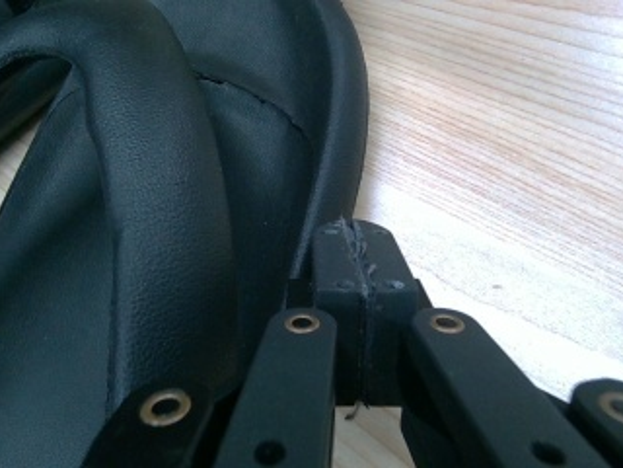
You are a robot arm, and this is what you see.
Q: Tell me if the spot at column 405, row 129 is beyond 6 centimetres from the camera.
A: yes
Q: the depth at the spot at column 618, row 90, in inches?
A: approx. 5.1 inches
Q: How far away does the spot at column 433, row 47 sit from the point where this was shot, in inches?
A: approx. 5.9 inches
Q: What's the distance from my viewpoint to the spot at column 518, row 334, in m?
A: approx. 0.111 metres
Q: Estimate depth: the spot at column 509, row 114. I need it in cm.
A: approx. 13.4 centimetres
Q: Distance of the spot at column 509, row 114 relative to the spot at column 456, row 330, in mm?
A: approx. 92 millimetres
